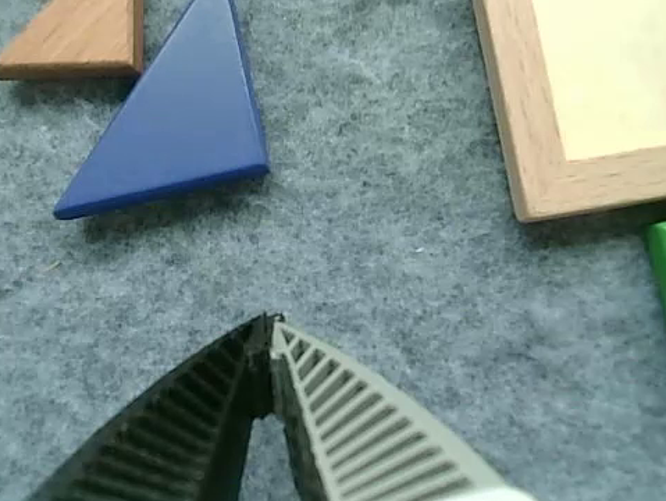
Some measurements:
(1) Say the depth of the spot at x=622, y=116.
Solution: 13.2 centimeters.
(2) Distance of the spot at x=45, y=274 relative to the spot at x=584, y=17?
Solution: 13.0 centimeters.
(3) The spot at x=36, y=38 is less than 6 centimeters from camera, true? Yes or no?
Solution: No.
